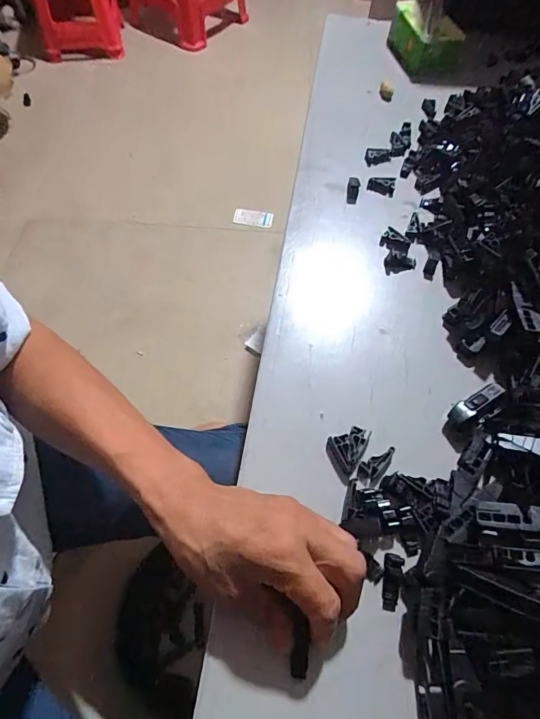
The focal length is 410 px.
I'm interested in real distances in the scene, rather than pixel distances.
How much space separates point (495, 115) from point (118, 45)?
64.84 inches

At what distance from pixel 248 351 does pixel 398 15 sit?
654mm

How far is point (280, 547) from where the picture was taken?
0.221 meters

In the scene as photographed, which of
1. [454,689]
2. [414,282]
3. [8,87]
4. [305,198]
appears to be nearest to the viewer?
[454,689]

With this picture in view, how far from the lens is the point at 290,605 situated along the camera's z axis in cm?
25.2

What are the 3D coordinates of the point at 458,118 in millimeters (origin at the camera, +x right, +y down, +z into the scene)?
(232, -297, 503)

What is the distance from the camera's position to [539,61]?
2.033 feet

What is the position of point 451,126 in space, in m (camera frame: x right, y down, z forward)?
(0.221, -0.282, 0.495)

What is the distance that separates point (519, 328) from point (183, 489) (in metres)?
0.290

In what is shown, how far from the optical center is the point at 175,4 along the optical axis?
1.491 m

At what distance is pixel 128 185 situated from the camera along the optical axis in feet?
4.941

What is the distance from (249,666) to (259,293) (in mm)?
834

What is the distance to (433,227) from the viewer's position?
0.419 metres

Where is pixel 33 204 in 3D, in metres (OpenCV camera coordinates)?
(-0.832, -0.545, 1.436)

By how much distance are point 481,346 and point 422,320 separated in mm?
55

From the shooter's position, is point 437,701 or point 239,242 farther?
point 239,242

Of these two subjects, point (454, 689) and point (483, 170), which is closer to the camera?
point (454, 689)

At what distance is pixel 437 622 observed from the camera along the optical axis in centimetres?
24.8

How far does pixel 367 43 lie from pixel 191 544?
2.812 ft

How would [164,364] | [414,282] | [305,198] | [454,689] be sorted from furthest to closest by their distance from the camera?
1. [164,364]
2. [305,198]
3. [414,282]
4. [454,689]

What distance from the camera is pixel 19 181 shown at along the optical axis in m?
1.437

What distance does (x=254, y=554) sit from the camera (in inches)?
8.76

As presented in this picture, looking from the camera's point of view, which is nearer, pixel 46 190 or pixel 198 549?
pixel 198 549
